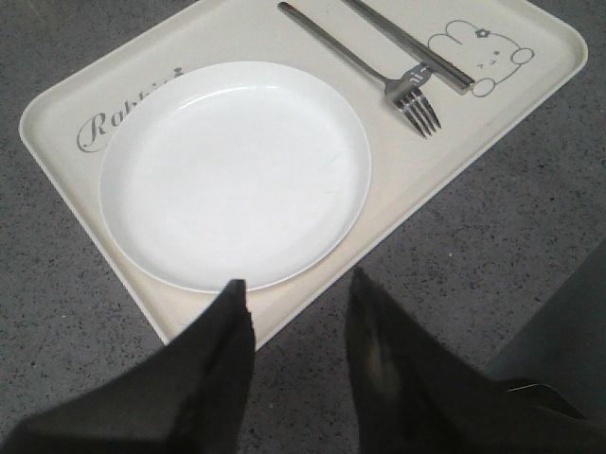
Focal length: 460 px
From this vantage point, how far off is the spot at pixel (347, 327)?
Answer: ~12.4 cm
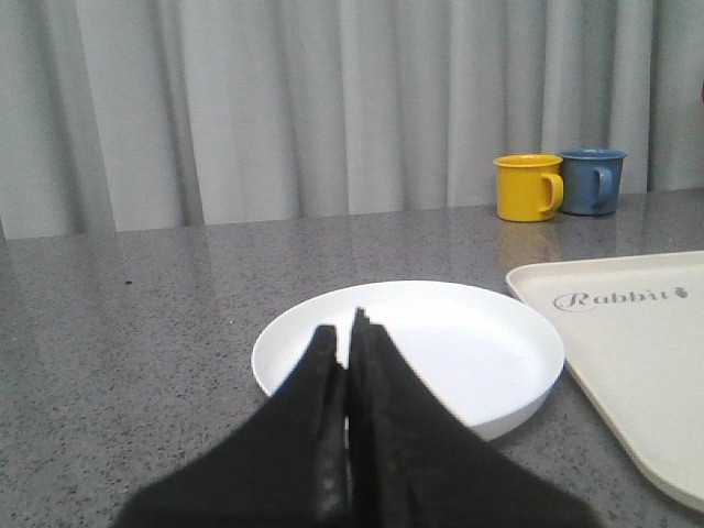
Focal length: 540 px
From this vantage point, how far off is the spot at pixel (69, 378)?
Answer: ~36.1 cm
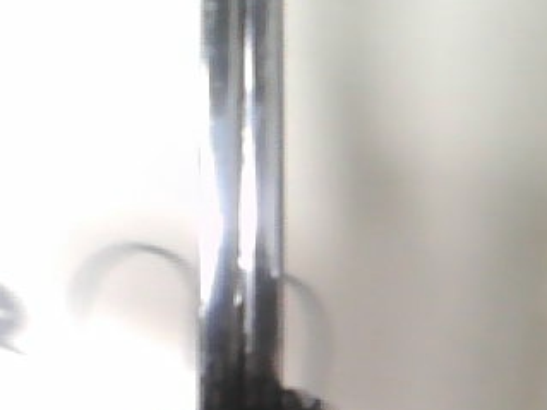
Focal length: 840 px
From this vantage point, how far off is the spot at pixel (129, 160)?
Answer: ~15.1 cm
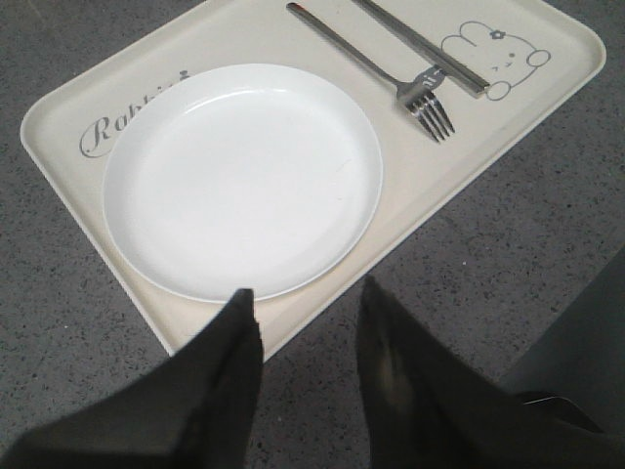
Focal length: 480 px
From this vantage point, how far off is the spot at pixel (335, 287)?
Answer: ~29.1 cm
